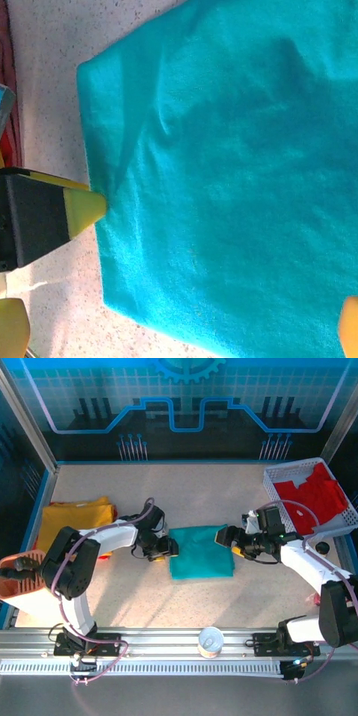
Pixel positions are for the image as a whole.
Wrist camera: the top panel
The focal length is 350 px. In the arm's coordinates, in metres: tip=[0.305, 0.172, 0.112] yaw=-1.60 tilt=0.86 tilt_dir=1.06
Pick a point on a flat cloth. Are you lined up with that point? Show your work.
Flat cloth: at (266, 146)
Where the gripper would land if it went straight down: (315, 254)
Offset right in the image ≈ -0.021 m
Offset up in the image ≈ 0.045 m
Image right, in the arm's axes = (cos(yaw), sin(yaw)) = (cos(-1.60), sin(-1.60)) = (-0.029, -1.000)
Image up, in the arm's axes = (-sin(yaw), cos(yaw)) = (1.000, -0.029)
Move = offset right × image right + offset up × image up = -0.021 × (-0.029, -1.000) + 0.045 × (1.000, -0.029) = (0.046, 0.020) m
Goal = tip + move = (0.305, 0.172) + (0.046, 0.020) = (0.351, 0.192) m
Length of the move = √(0.046² + 0.020²) = 0.050 m
Lined up (within 0.02 m)? 0.050 ≥ 0.02, so no
